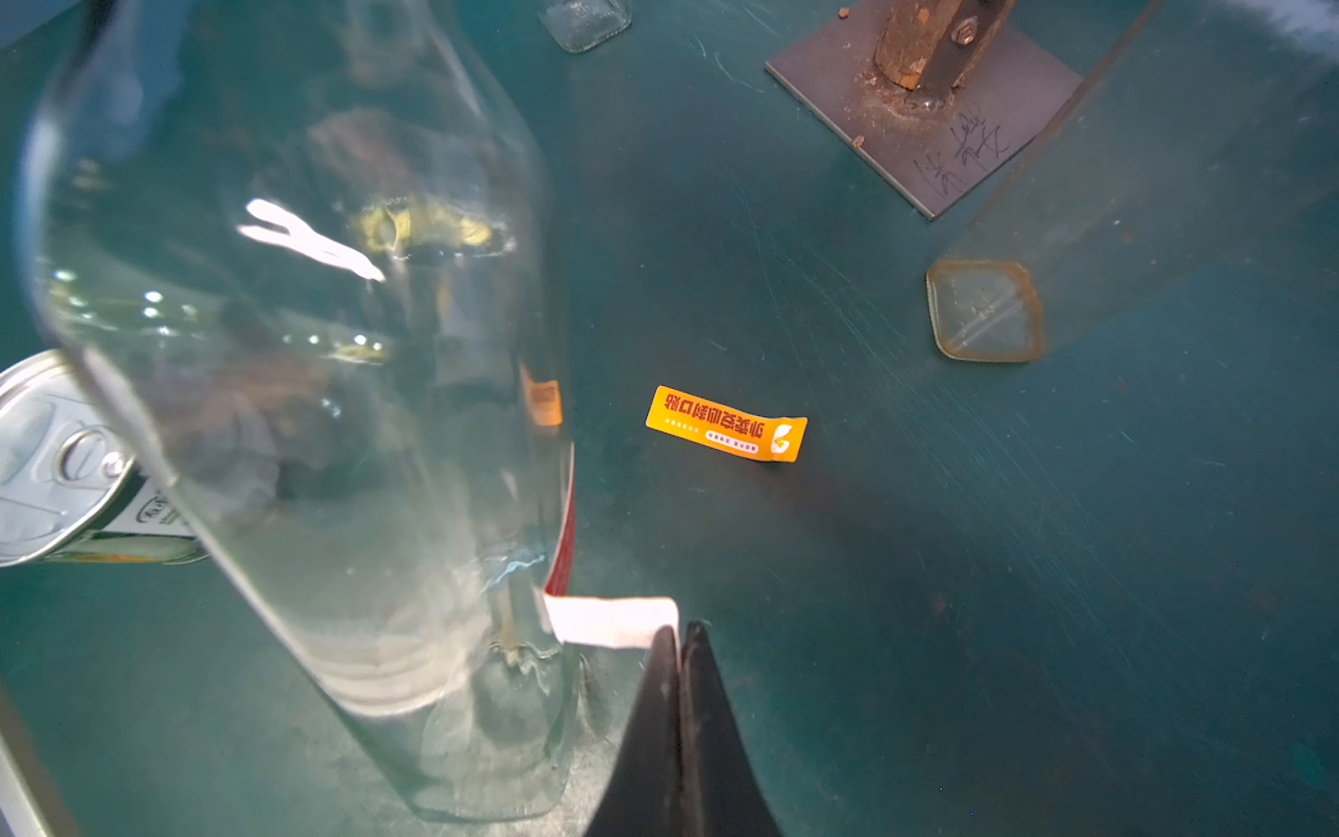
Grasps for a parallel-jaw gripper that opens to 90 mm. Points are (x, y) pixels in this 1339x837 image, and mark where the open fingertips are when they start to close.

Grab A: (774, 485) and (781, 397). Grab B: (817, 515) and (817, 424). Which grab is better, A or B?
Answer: A

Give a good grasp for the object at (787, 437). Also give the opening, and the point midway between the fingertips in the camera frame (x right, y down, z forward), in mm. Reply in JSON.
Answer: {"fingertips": [[779, 485], [782, 398]], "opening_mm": 41, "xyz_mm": [55, 20, 230]}

